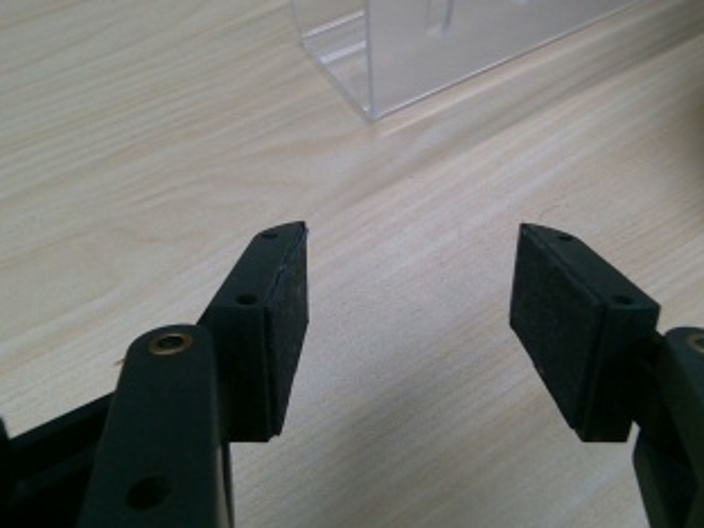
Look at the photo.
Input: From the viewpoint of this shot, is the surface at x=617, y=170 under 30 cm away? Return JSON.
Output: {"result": true}
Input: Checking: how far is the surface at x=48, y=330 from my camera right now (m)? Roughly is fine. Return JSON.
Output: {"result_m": 0.15}
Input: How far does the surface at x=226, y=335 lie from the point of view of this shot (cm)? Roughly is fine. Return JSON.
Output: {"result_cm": 8}
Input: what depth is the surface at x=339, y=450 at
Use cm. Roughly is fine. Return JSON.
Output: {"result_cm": 13}
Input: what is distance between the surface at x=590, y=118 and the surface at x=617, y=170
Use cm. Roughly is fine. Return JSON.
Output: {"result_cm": 3}
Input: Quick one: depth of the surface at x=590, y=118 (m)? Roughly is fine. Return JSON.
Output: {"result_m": 0.19}
